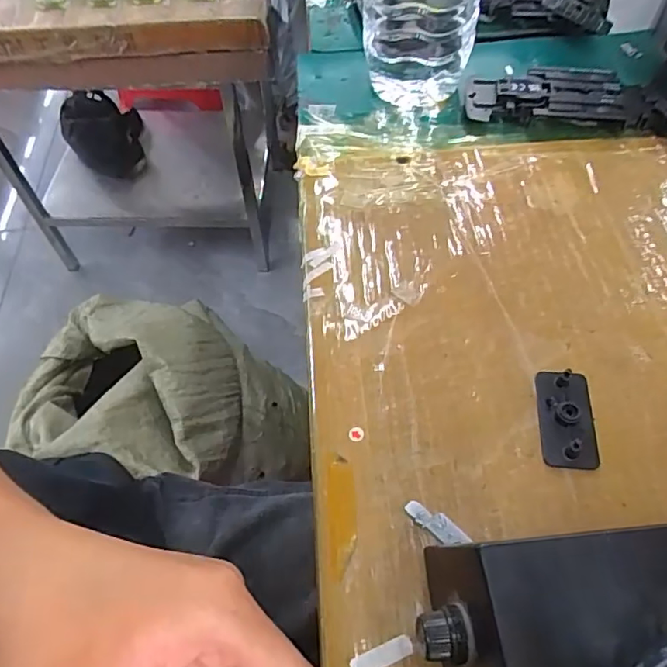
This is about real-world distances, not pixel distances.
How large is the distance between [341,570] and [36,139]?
1738 millimetres

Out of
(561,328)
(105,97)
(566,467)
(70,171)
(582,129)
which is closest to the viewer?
(566,467)

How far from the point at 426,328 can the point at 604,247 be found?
0.101 meters

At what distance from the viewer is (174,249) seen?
1355 mm

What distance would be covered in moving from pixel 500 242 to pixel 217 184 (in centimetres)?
109.2

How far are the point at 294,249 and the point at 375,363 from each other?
1.148 meters

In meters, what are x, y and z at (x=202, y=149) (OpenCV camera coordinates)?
(-0.358, -0.505, 1.488)

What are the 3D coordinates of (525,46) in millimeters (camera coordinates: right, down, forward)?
(129, -194, 365)

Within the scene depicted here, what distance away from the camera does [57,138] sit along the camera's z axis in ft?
5.051

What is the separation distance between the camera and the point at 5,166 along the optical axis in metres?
1.064

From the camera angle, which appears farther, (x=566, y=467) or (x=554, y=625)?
(x=566, y=467)

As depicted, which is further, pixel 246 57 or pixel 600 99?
pixel 246 57

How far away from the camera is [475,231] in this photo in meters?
0.271

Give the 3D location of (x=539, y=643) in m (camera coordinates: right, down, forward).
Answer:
(0.048, 0.073, 0.127)

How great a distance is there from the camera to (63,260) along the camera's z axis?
1311 millimetres

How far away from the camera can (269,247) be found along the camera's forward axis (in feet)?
4.473

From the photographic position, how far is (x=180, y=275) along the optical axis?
4.307 feet

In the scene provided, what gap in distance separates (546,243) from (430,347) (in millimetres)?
86

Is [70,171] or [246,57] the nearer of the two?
[246,57]

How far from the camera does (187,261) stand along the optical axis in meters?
1.333

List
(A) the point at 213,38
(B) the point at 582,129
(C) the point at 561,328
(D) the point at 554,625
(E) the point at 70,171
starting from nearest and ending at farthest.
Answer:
(D) the point at 554,625 → (C) the point at 561,328 → (B) the point at 582,129 → (A) the point at 213,38 → (E) the point at 70,171

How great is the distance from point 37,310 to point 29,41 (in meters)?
0.707

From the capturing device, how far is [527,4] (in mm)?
369
